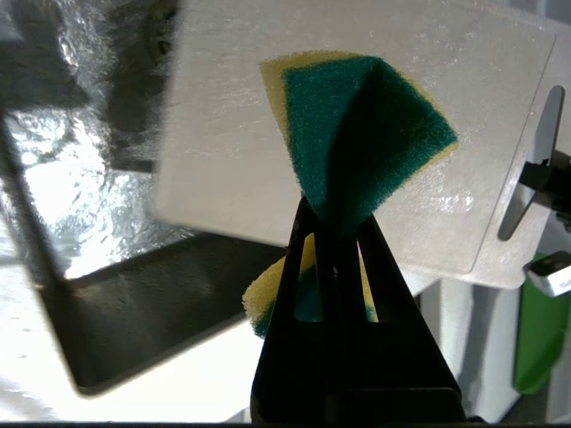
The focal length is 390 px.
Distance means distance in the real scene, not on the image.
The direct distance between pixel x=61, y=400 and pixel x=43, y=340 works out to 1.9 inches.
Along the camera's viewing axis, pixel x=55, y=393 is 11.3 inches out.
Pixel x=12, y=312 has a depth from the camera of 10.6 inches.
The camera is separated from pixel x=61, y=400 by 11.4 inches.
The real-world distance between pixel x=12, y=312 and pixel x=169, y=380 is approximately 5.2 inches.
